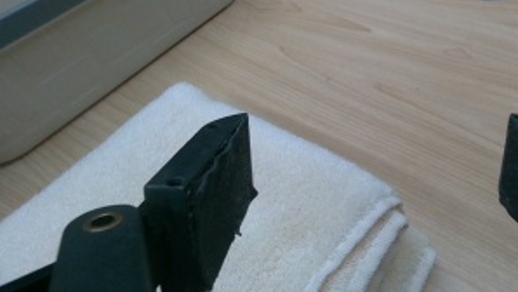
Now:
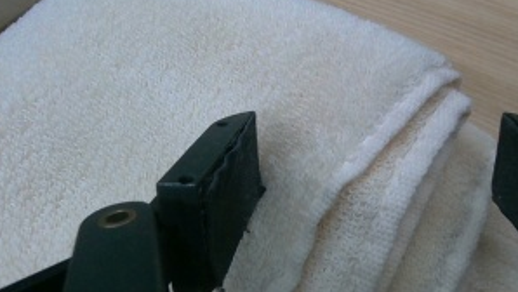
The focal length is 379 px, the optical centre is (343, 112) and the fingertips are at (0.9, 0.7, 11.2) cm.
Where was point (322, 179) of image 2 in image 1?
[312, 271]
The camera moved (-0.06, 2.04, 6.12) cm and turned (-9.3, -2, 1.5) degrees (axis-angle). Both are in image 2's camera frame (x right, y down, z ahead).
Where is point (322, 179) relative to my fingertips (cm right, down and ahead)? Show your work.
Match in image 1: (312, 271)
Lens distortion: small
Without the rotation = (312, 271) rotated by (9.3, 2, -1.5) degrees = (330, 203)
Parallax in y = 203 - 179 = 24 px
Pixels from centre = 203 - 112 = 91 px
Depth = (focal length * move down - pixels from centre * move ahead) / parallax = (379 * 2.04 - 91 * 6.12) / 24 = (773.16 - 556.92) / 24 = 216.24 / 24 = 9.0 cm
Right of the camera = (x - centre x) * depth / focal length = (322 - 343) * 9.0 / 379 = -0.5 cm
Down from the camera = (y - centre y) * depth / focal length = (179 - 112) * 9.0 / 379 = 1.6 cm
Offset = (right, down, depth) - fingertips = (-0.5, 1.6, 9.0) - (0.9, 0.7, 11.2) = (-1.4, 0.9, -2.2) cm
Would the fingertips close on that exact spot? yes
